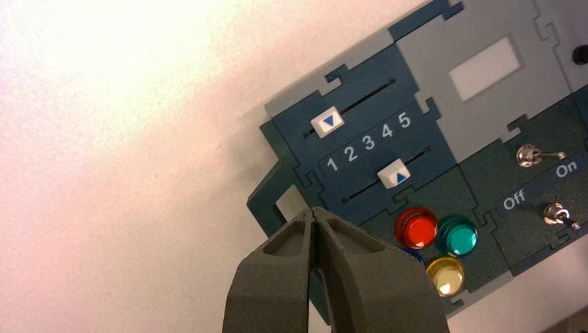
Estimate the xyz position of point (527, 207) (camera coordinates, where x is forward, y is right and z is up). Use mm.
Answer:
(229, 180, -29)

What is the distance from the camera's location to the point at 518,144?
0.725 feet

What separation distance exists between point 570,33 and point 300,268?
0.266 m

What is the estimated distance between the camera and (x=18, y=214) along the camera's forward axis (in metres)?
0.282

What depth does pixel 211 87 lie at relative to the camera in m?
0.279

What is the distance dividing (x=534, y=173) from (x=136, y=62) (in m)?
0.344

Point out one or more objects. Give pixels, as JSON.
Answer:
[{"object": "pale rectangular window", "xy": [485, 69]}]

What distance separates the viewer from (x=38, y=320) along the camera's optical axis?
298 millimetres

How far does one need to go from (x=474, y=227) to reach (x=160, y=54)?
0.299 m

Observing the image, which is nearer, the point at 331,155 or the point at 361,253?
the point at 361,253

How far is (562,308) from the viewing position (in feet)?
1.137

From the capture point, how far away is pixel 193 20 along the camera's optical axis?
0.269 m

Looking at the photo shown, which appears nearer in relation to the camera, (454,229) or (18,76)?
(454,229)

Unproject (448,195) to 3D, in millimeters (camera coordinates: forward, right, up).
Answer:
(221, 114, -19)

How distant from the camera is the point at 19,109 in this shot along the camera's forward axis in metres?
0.269

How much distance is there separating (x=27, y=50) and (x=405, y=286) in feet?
1.148

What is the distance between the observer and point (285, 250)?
0.305 feet

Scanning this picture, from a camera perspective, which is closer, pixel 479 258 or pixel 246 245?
pixel 479 258
